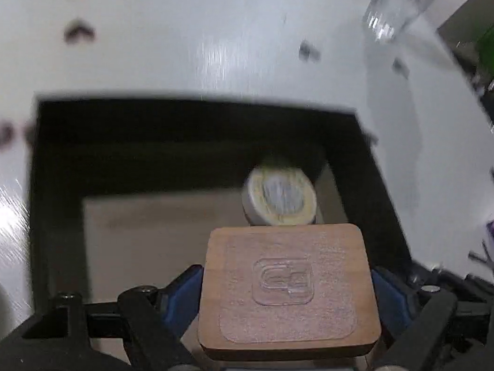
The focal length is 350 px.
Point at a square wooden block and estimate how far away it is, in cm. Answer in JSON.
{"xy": [284, 294], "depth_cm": 12.5}
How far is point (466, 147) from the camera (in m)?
0.446
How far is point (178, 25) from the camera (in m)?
0.287
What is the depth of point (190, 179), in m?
0.227
